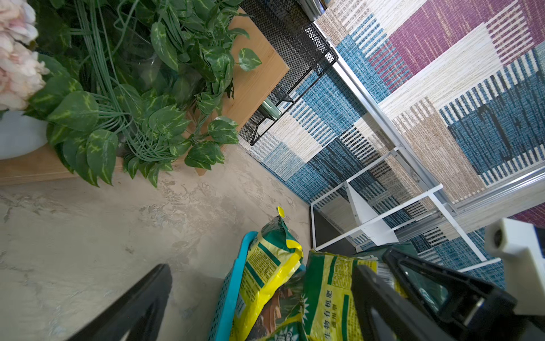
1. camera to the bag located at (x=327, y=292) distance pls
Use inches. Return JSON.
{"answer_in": 7.1}
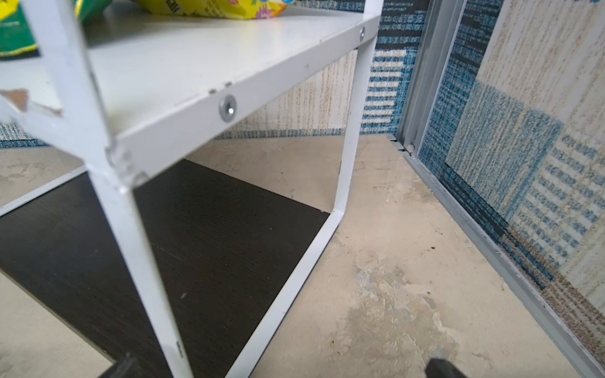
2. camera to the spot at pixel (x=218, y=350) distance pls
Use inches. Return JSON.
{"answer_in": 7.8}
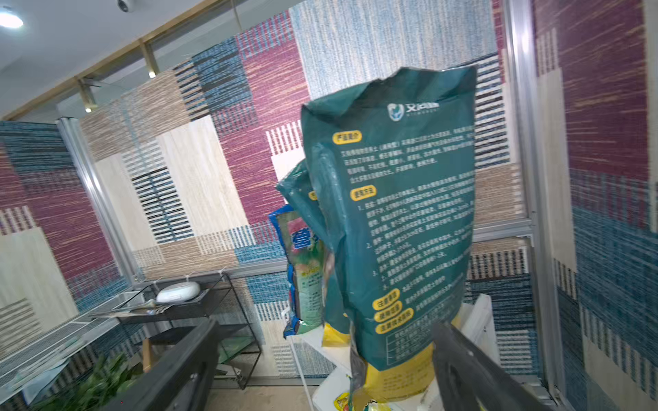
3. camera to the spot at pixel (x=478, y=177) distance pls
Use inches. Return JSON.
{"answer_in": 20.7}
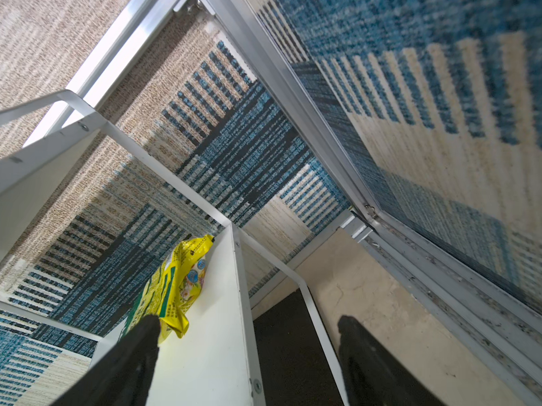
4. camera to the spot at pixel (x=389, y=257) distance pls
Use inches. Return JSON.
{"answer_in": 13.3}
